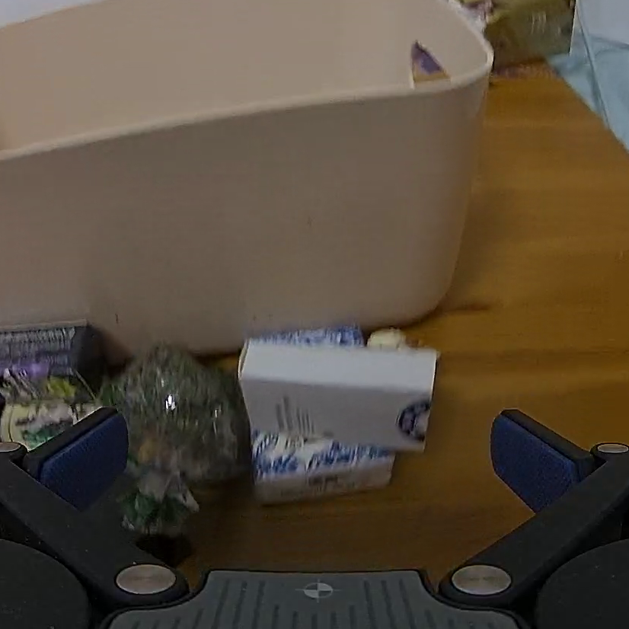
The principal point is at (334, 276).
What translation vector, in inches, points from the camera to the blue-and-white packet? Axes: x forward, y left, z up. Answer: (7.1, 0.0, -2.3)
